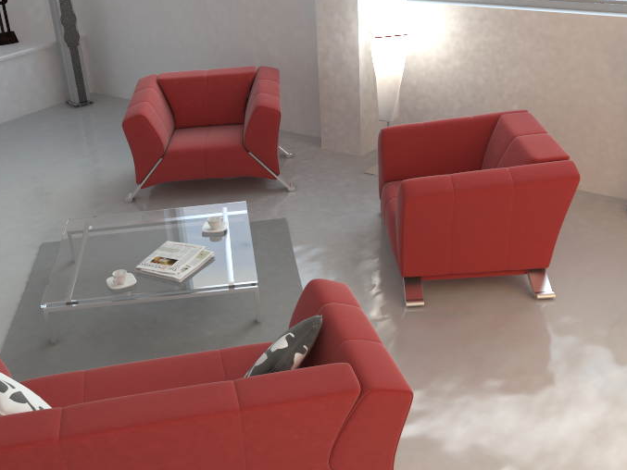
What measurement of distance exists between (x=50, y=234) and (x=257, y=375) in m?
3.22

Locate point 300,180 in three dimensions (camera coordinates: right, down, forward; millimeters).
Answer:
(-103, -416, 6345)

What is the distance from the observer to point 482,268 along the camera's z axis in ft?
15.2

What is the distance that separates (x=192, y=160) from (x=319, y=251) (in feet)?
4.38

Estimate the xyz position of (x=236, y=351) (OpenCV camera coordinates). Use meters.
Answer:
(-0.34, 0.51, 3.58)

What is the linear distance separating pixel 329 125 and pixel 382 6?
4.21 feet

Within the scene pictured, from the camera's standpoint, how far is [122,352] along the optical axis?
4310 millimetres

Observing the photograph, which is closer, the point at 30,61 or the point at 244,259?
the point at 244,259

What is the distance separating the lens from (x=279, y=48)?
7097 mm

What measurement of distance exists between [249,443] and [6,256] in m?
3.28

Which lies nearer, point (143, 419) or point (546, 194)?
point (143, 419)

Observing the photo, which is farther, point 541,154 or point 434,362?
point 541,154

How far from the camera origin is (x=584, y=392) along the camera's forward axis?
12.7 ft

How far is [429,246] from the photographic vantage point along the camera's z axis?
4565 millimetres

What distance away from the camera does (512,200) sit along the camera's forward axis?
4.42 meters

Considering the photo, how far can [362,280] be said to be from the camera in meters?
4.90

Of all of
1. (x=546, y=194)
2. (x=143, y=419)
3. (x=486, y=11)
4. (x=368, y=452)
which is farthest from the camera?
(x=486, y=11)

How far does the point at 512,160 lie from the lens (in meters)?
4.75

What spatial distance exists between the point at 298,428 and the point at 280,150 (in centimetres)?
442

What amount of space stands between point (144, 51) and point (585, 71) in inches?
174

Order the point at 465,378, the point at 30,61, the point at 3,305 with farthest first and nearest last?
the point at 30,61 > the point at 3,305 > the point at 465,378

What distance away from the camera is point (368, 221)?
5632mm

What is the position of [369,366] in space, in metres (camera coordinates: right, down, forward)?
(0.20, 0.46, 2.89)
